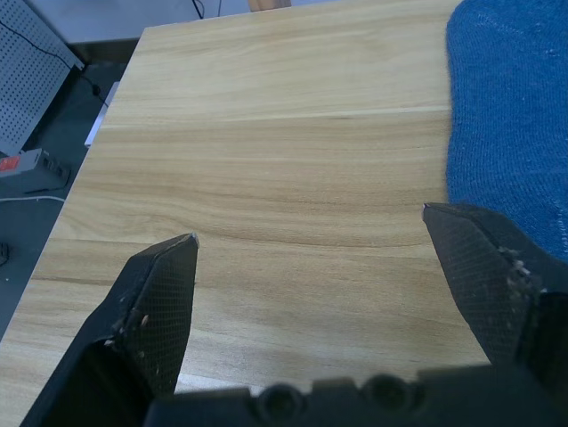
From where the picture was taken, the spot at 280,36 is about 28.4 centimetres away.
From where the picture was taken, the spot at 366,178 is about 20.0 centimetres away.
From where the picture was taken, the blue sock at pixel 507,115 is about 19.0 centimetres away.
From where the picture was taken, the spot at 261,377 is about 16.5 centimetres away.
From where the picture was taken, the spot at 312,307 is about 17.3 centimetres away.
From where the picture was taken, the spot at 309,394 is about 5.5 centimetres away.
